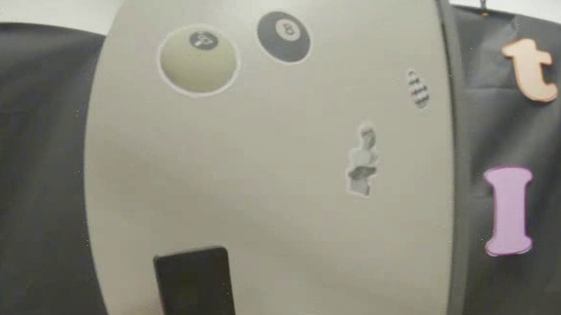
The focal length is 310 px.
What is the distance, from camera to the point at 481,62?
2.644ft

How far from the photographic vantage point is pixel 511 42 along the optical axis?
30.51 inches

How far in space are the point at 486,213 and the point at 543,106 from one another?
451 mm

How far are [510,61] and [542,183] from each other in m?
0.467

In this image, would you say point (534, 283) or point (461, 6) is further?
point (461, 6)

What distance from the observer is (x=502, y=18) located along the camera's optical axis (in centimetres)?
79.8

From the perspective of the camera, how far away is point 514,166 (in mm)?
722

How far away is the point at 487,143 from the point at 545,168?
0.212m

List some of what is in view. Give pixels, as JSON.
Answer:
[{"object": "dark rectangular handle", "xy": [196, 310]}, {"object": "cabinet door", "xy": [269, 189]}]

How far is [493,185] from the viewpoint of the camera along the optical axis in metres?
0.736

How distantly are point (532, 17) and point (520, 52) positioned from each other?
246mm

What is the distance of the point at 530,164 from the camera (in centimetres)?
70.4

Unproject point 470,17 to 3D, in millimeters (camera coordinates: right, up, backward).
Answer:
(598, 617, -843)

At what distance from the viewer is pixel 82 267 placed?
859 millimetres

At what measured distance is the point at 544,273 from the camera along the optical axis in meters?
0.628

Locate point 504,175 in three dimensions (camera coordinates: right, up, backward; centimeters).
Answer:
(62.6, -2.8, -72.7)
